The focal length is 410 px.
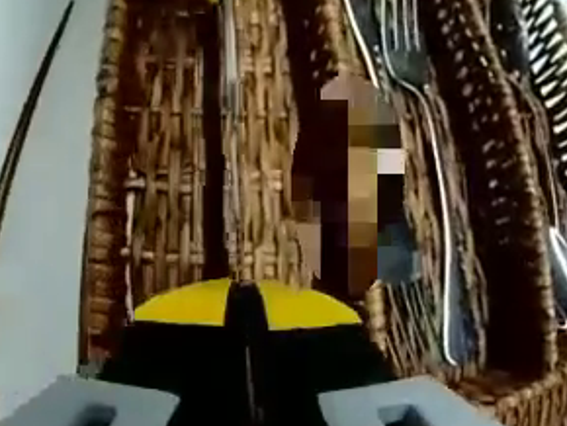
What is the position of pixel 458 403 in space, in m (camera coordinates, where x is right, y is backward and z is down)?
(0.033, -0.067, 0.038)

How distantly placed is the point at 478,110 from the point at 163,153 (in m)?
0.15

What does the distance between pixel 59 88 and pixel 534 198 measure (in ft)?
0.70

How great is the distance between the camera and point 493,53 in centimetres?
16.6

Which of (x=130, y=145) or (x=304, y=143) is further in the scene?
(x=304, y=143)

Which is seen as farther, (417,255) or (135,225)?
(417,255)

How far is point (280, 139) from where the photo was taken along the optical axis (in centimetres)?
17.5

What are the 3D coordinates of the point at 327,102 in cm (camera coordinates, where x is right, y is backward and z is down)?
(1.7, -15.1, -4.1)

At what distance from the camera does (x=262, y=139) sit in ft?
0.57

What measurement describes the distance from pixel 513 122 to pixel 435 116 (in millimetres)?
44

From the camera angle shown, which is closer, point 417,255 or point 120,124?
point 120,124

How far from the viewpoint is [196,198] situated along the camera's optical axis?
0.533ft

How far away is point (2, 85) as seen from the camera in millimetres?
154

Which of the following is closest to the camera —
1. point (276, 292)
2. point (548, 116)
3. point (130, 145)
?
point (276, 292)

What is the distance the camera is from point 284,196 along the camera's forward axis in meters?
0.17

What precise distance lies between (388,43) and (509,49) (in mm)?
87

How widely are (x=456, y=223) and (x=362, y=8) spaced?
12.1 cm

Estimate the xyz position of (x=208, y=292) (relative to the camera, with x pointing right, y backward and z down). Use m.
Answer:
(-0.019, -0.107, 0.021)

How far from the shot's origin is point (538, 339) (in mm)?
147

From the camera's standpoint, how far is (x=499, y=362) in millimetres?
167

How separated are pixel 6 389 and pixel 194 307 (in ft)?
0.35

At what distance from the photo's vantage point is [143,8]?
17.3 centimetres

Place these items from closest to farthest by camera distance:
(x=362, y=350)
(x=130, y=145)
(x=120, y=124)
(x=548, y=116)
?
(x=362, y=350) → (x=120, y=124) → (x=130, y=145) → (x=548, y=116)
